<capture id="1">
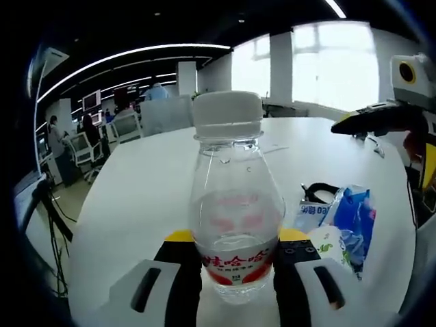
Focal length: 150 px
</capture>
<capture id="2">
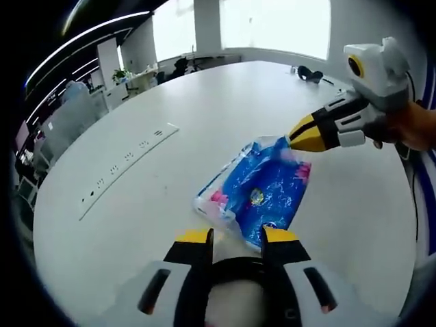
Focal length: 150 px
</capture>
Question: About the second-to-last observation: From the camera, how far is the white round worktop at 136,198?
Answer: 30.1 centimeters

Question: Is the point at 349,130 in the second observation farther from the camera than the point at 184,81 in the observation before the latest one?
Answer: no

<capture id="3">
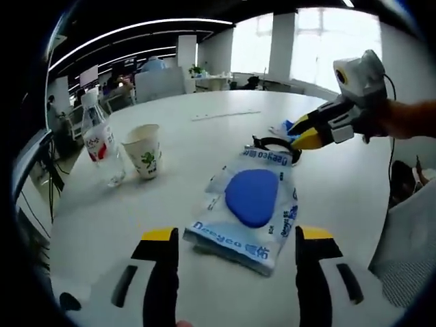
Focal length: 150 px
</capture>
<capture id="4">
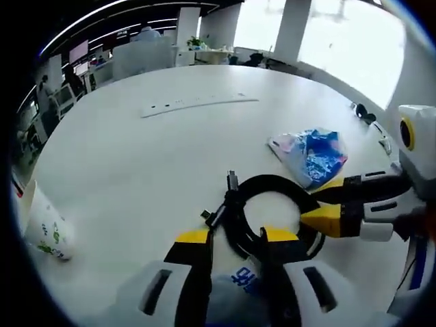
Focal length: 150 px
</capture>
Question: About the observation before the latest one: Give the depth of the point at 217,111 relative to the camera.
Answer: 55.0 centimeters

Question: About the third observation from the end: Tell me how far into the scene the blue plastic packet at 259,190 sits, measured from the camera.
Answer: 15.4 centimeters

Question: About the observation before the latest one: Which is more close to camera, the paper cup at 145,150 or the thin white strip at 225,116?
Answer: the paper cup

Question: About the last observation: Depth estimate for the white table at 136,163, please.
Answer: 17.6 centimeters

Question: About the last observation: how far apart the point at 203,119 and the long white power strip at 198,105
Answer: 6.7 centimeters

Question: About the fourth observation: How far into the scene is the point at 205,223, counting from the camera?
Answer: 12.5 centimeters

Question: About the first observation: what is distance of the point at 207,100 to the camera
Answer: 5.3 centimeters

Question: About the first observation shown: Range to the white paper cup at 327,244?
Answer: 9.6 centimeters

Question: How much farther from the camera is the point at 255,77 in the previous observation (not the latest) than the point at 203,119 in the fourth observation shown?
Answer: 199.8 centimeters

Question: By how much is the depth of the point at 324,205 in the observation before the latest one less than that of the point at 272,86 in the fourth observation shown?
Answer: 30.3 centimeters

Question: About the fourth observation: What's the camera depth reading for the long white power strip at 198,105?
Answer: 30.1 centimeters

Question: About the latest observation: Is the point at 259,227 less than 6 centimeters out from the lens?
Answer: no

